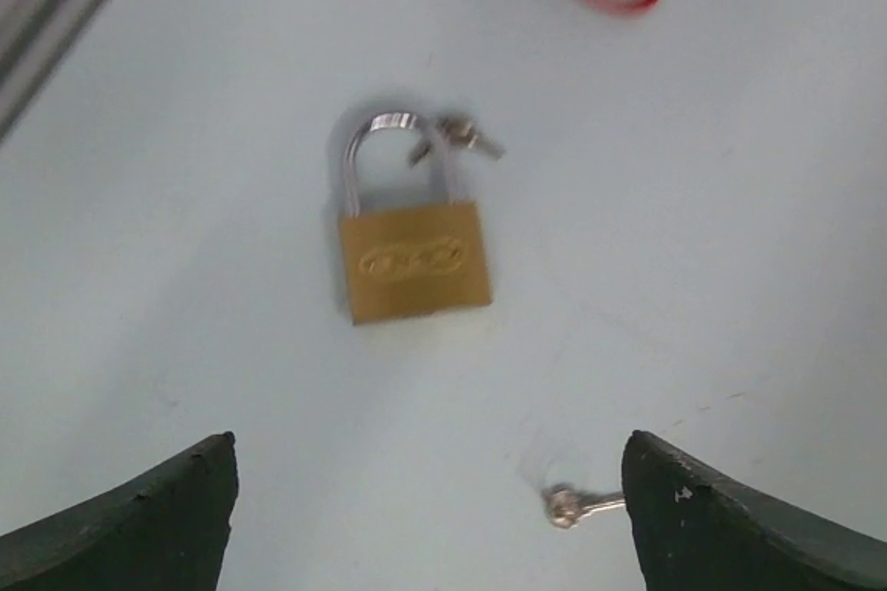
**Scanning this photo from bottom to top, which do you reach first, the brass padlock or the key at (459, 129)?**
the brass padlock

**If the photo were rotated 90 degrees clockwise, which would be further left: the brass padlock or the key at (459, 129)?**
the brass padlock

